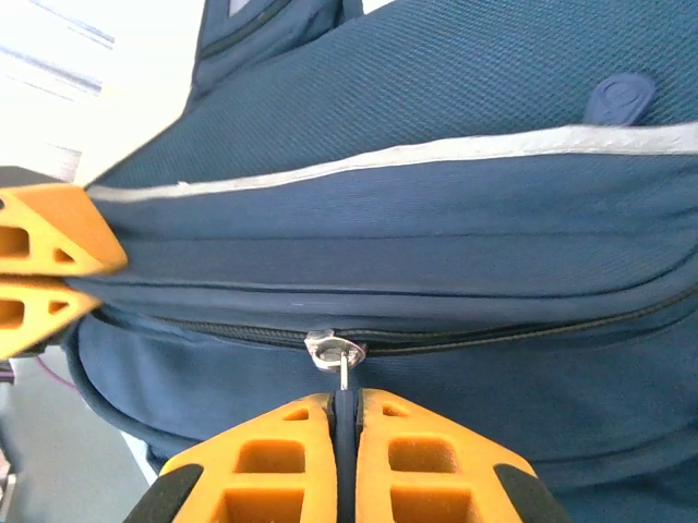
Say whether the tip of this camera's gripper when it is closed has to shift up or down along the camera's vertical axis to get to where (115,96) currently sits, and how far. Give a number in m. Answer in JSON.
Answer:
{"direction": "up", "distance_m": 0.256}

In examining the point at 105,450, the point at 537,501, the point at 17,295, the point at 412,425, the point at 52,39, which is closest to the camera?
the point at 537,501

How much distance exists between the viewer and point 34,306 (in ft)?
0.409

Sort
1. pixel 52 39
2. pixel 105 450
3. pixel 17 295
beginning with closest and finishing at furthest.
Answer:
pixel 17 295
pixel 105 450
pixel 52 39

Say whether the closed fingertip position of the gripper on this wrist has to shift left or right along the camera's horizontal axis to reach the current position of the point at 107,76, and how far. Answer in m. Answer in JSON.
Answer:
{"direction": "left", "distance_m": 0.344}

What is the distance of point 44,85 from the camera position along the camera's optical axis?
59.0 cm

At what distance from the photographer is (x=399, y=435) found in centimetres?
7.2

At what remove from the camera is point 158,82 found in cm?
49.0

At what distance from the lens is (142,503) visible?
5.5 centimetres

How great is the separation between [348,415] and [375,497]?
2.4cm

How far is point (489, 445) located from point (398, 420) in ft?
0.053

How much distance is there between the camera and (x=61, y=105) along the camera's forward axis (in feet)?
2.012

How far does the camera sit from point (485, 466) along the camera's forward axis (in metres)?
0.062

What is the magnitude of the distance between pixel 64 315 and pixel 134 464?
1.239 ft

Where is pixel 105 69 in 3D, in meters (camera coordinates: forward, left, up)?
(0.610, 0.355, 0.277)

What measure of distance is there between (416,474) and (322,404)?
0.027m

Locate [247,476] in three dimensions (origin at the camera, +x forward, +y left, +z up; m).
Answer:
(0.060, 0.015, -0.031)

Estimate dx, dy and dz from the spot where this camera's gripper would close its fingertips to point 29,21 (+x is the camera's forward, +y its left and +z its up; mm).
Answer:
(458, 419, 348)

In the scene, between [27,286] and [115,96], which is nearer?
[27,286]

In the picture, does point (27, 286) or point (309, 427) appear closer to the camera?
point (309, 427)

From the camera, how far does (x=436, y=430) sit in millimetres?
73

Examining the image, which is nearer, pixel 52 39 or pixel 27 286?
pixel 27 286

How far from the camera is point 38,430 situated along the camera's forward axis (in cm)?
59.6

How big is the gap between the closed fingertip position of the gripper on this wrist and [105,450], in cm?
49.7

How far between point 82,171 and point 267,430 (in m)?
0.671

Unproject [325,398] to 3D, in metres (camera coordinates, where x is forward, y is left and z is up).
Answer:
(0.087, 0.005, -0.028)

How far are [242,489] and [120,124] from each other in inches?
23.60
